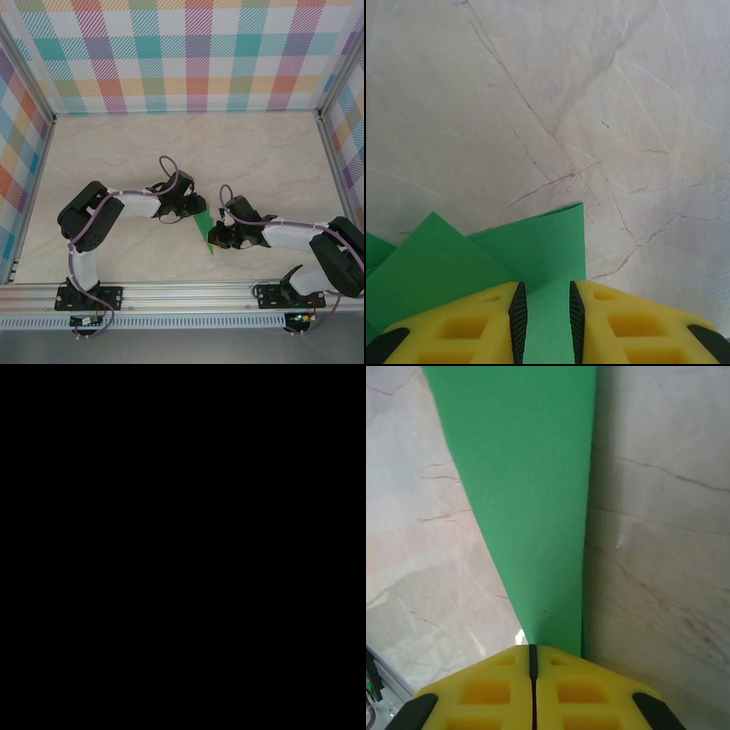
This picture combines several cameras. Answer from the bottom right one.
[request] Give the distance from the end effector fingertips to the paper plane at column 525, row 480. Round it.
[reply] 2 inches
